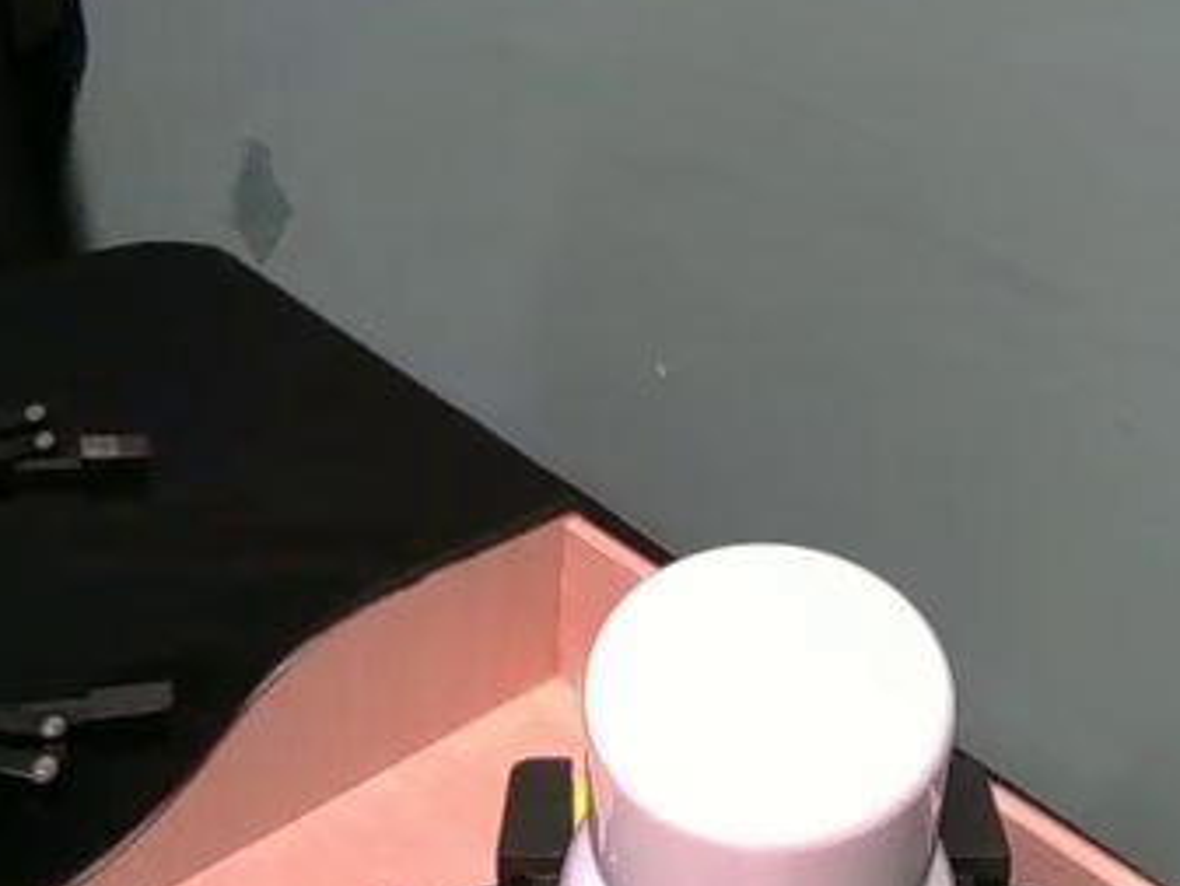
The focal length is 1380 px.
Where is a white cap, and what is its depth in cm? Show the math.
Location: (768, 688)
Edge pixels: (590, 763), (947, 763)
Size in pixels = 947 - 590 = 357 px
Physical size ~ 3.1 cm
Distance from the camera = focal length * physical size / size in pixels = 1380 * 3.1 / 357 = 12.0 cm
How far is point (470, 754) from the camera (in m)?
0.37
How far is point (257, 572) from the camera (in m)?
0.57
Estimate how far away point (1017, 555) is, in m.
0.48
